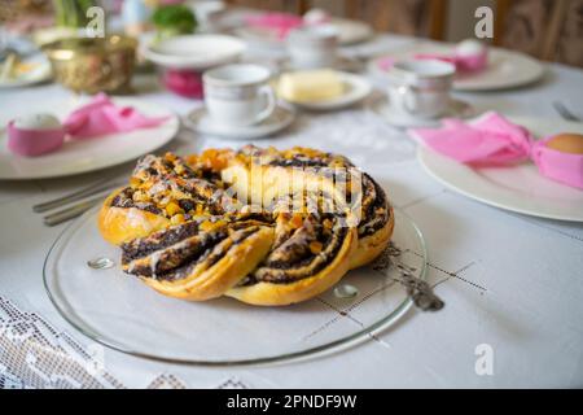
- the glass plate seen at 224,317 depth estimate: 73 centimetres.
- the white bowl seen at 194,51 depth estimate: 123 centimetres.
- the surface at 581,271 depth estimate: 79 centimetres.
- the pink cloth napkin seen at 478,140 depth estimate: 96 centimetres.
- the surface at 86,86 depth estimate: 116 centimetres.
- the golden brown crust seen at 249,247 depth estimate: 72 centimetres.
